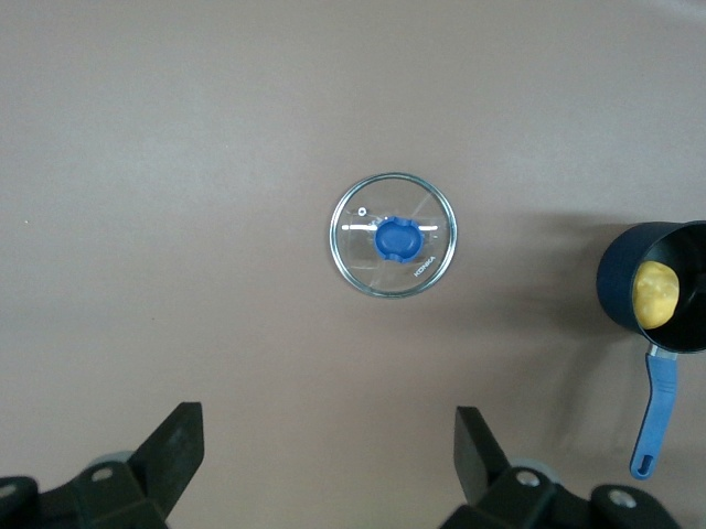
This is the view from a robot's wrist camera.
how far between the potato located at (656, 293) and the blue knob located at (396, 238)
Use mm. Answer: 350 millimetres
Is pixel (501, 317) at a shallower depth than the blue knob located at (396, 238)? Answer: No
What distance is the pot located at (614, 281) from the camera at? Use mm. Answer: 566 millimetres
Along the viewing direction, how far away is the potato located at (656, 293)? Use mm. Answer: 553 millimetres
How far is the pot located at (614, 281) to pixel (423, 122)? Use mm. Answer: 333 millimetres
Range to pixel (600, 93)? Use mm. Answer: 574 millimetres
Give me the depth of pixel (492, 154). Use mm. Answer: 580 millimetres
